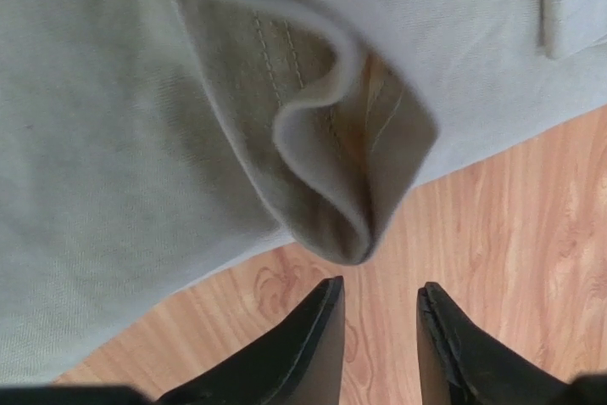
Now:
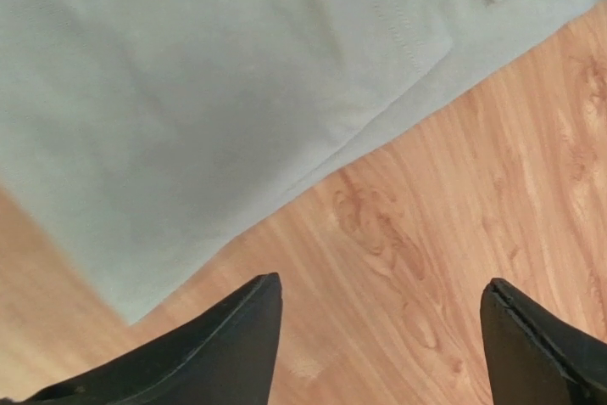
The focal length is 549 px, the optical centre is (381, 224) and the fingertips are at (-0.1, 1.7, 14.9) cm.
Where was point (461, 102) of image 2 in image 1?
[462, 172]
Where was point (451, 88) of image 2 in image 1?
[456, 158]
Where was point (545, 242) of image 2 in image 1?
[506, 318]
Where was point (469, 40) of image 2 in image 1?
[501, 99]
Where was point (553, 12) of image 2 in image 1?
out of view
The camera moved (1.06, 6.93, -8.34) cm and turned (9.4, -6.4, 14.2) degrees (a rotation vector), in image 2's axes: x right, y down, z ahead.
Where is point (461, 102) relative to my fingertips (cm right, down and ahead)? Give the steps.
Match in image 1: (462, 172)
Lens distortion: small
With the camera's turn undone = (462, 172) rotated by (-9.4, 6.4, -14.2) degrees = (520, 235)
Disparity in y = 235 − 102 = 133 px
Pixels from centre = 235 − 224 = 11 px
Depth = (focal length × move down − pixels from centre × move ahead) / disparity = (549 × 6.93 − 11 × (-8.34)) / 133 = (3804.57 − (-91.74)) / 133 = 3896.31 / 133 = 29.3 cm
Right of the camera = (x − centre x) × depth / focal length = (461 − 381) × 29.3 / 549 = 4.3 cm
Down from the camera = (y − centre y) × depth / focal length = (102 − 224) × 29.3 / 549 = -6.5 cm
From the fingertips = (right, down, depth) − fingertips = (4.3, -6.5, 29.3) − (-0.1, 1.7, 14.9) = (4.4, -8.2, 14.4) cm
If I closed now, would that point be between the fingertips? no
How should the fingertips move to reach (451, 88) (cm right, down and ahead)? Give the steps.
Match in image 1: (456, 158)
Lens distortion: small
With the camera's turn undone = (456, 158) rotated by (-9.4, 6.4, -14.2) degrees = (511, 223)
Disparity in y = 223 − 88 = 135 px
Pixels from centre = 223 − 224 = -1 px
Depth = (focal length × move down − pixels from centre × move ahead) / disparity = (549 × 6.93 − (-1) × (-8.34)) / 135 = (3804.57 − 8.34) / 135 = 3796.23 / 135 = 28.1 cm
Right of the camera = (x − centre x) × depth / focal length = (451 − 381) × 28.1 / 549 = 3.6 cm
Down from the camera = (y − centre y) × depth / focal length = (88 − 224) × 28.1 / 549 = -7.0 cm
From the fingertips = (right, down, depth) − fingertips = (3.6, -7.0, 28.1) − (-0.1, 1.7, 14.9) = (3.7, -8.7, 13.2) cm
If I closed now, would that point be between the fingertips? no
